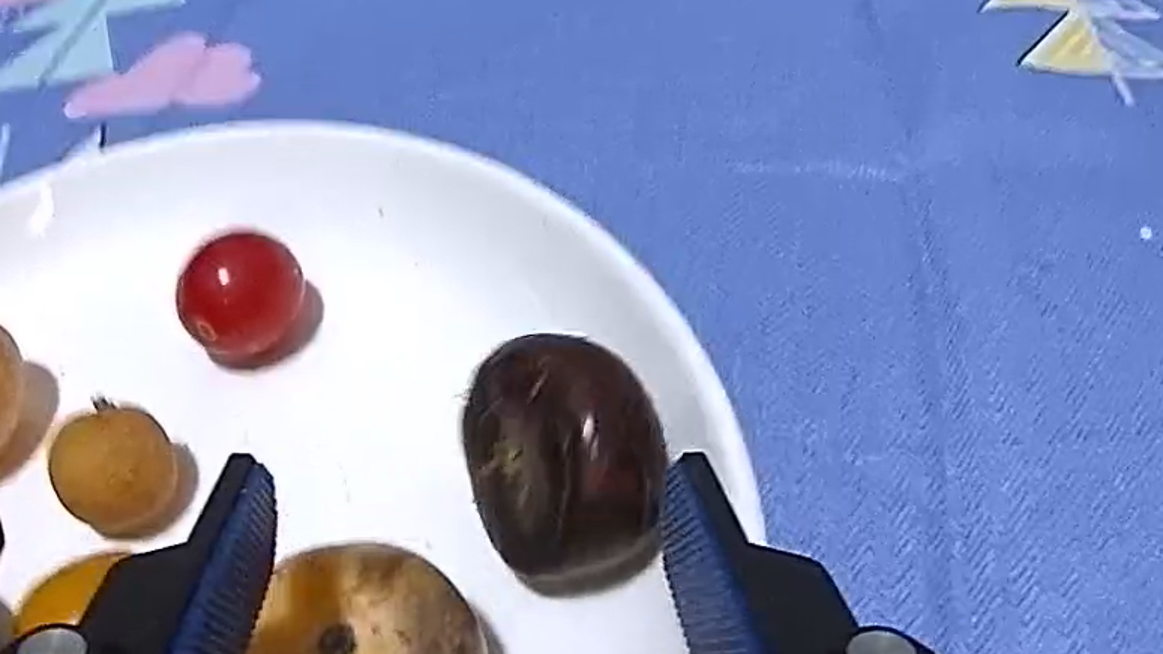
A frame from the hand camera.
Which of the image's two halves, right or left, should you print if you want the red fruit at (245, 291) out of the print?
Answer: Right.
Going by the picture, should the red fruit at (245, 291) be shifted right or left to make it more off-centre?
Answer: Left.
